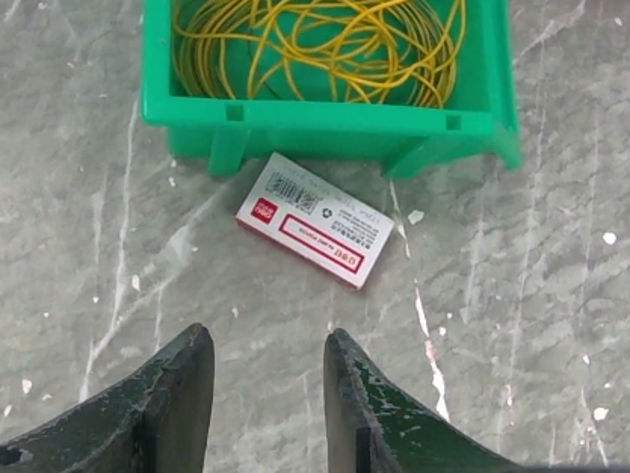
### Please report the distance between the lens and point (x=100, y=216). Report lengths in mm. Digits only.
309

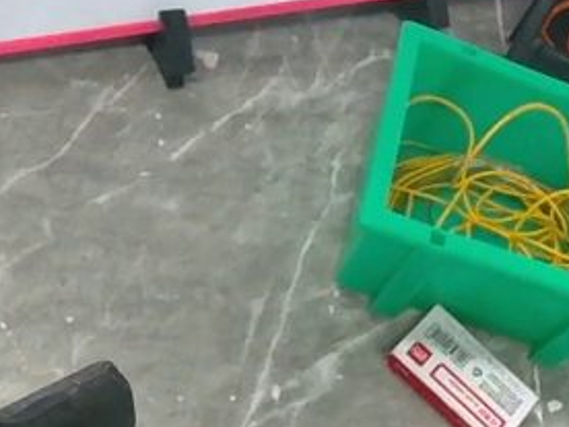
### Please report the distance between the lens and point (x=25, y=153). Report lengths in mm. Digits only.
443

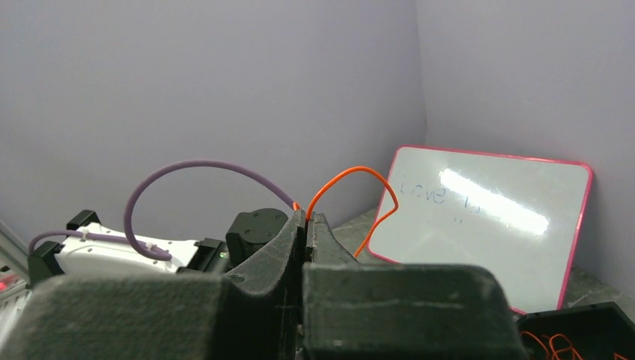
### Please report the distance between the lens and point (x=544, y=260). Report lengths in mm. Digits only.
592

